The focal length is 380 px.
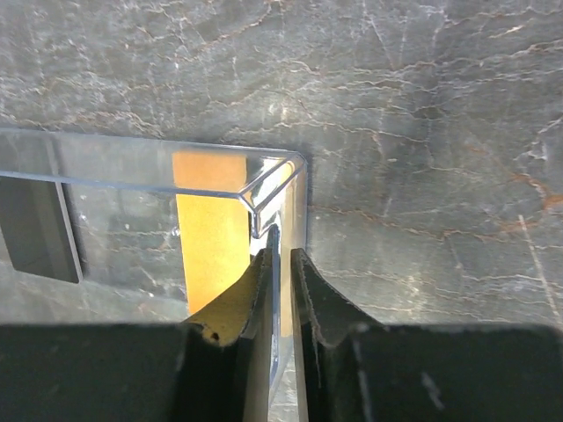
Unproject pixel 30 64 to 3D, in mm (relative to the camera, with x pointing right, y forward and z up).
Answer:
(-126, 191, 73)

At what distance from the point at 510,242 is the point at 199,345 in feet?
0.485

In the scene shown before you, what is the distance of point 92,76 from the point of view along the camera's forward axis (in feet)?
0.595

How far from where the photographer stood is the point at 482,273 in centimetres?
15.5

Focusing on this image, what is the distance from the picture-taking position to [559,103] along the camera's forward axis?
12.6 cm

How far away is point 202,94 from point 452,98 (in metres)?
0.101

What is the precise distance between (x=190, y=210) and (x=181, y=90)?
0.053 metres

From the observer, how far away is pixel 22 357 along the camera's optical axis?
32mm

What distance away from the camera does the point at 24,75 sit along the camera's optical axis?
0.194 meters

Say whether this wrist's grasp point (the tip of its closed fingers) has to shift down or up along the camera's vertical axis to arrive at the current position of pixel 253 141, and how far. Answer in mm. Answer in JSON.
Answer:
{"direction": "up", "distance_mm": 48}

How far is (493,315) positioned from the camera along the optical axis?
0.160 m

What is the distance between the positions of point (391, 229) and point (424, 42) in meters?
0.073

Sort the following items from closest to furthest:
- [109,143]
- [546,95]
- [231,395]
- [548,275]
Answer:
[231,395]
[546,95]
[548,275]
[109,143]

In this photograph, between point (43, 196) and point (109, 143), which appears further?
point (43, 196)

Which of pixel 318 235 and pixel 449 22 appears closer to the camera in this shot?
pixel 449 22

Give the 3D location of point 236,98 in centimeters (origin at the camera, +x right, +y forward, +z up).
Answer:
(-1.9, 16.2, 4.8)

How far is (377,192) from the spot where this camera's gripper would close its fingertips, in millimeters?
47

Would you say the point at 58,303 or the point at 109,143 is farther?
the point at 58,303

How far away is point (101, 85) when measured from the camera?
7.14 inches

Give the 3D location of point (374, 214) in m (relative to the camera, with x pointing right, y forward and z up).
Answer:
(0.039, 0.161, -0.002)

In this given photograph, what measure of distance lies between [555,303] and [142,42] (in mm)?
205

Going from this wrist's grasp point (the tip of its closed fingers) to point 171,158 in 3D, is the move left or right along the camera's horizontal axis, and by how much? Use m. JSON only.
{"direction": "left", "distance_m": 0.053}

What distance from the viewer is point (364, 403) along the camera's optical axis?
0.030 metres

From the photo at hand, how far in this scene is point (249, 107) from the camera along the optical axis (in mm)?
162

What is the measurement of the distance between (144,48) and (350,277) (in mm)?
138

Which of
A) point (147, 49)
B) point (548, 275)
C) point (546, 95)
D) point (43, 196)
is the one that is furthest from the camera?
point (43, 196)

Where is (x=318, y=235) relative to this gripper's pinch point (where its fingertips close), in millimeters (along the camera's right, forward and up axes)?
(16, 23, 7)
